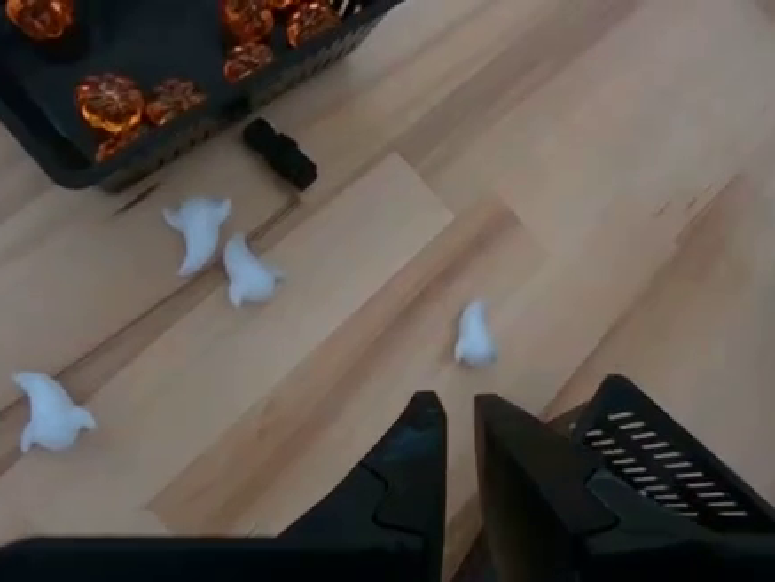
After the wrist spins the camera half a turn around its viewing axis, where would the small black toy at (x=265, y=141) be relative to the white ghost at (x=61, y=417): right or left?
(1) right
(2) left
-> 2
Would packing the small black toy at (x=265, y=141) away shrink the tally of items left of the gripper in the camera's view?
(1) yes
(2) no
-> 1
Is the gripper's right side, from the camera's view, the side facing the orange rounded decoration at (x=107, y=94)?
(1) yes
(2) no
-> 2
